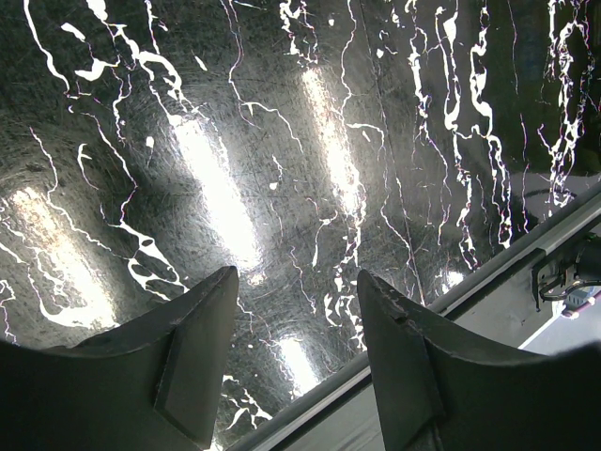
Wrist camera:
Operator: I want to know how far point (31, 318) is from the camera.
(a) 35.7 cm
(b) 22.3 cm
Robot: b
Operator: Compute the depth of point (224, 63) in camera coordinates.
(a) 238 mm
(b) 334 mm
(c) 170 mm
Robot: a
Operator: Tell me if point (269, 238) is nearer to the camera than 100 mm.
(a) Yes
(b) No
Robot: b
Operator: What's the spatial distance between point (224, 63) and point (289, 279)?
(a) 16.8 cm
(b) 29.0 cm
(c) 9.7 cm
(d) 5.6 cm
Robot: a
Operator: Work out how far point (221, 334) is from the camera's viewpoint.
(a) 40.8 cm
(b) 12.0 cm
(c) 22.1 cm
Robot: b
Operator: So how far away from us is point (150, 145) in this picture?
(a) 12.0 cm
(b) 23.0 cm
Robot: b
